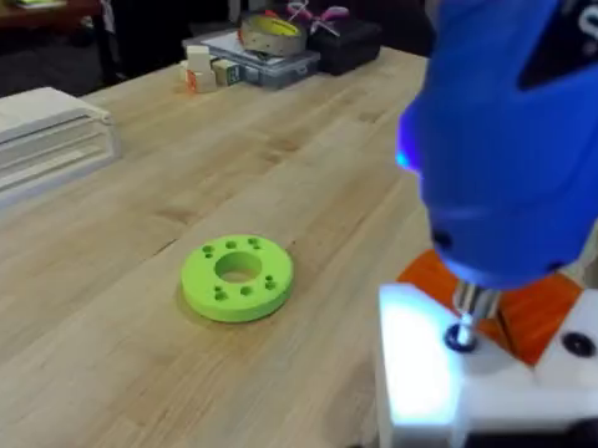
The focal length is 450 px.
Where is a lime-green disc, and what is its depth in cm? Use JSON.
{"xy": [238, 268], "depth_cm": 39.0}
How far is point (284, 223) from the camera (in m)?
0.455
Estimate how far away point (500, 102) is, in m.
0.077
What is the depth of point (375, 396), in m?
0.314
